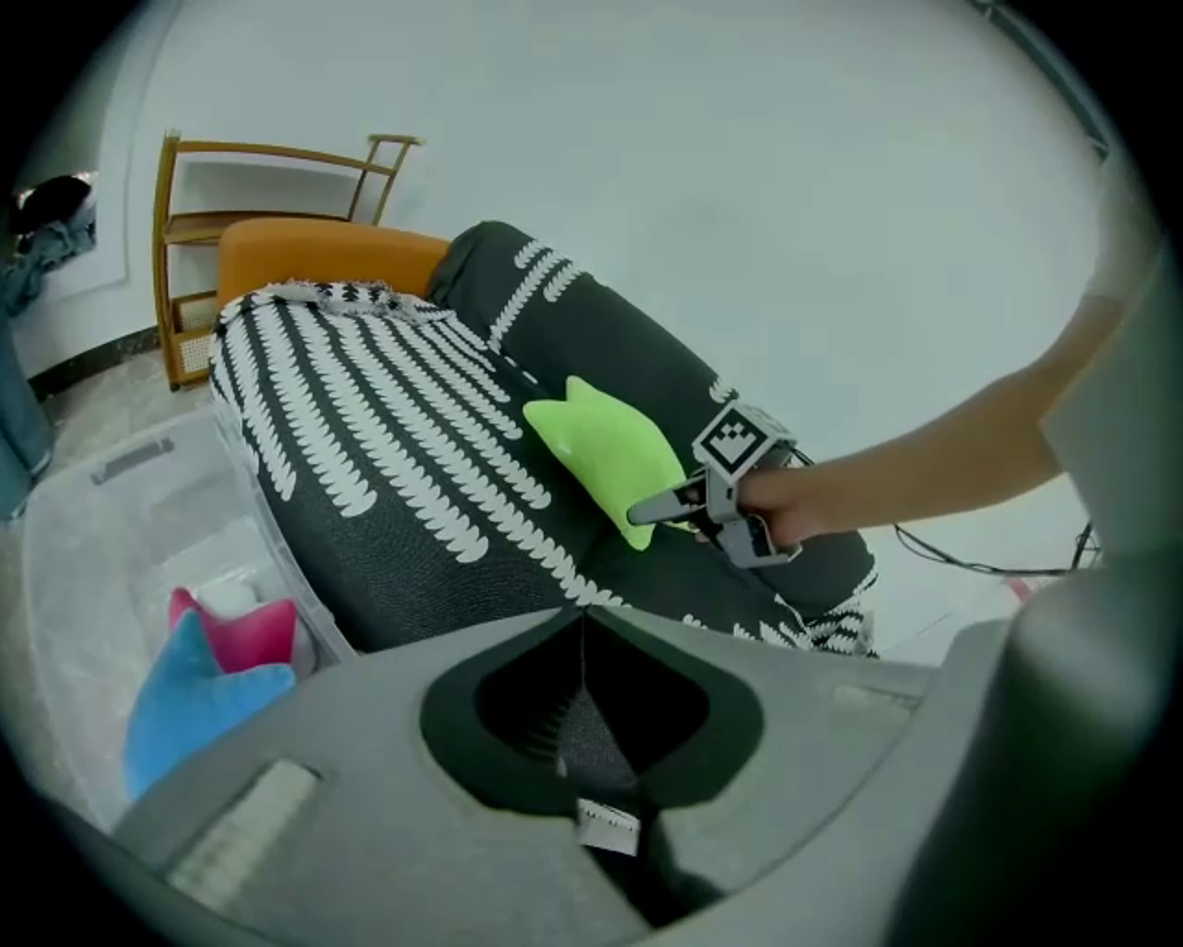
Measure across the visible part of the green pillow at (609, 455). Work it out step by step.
Real span ≈ 15.8 cm
Opposite edges: (579, 482), (651, 421)
Span in the image = sqrt((651 - 579)^2 + (482 - 421)^2) = 94 px
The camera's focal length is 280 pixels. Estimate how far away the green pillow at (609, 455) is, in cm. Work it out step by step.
Distance = focal length * real span / span in the image = 280 * 15.8 / 94 = 47.1 cm
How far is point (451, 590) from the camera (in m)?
0.273
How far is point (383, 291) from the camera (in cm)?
51.4
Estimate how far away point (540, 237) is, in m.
0.648
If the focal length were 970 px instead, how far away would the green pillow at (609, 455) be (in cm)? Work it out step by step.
Distance = focal length * real span / span in the image = 970 * 15.8 / 94 = 163.0 cm
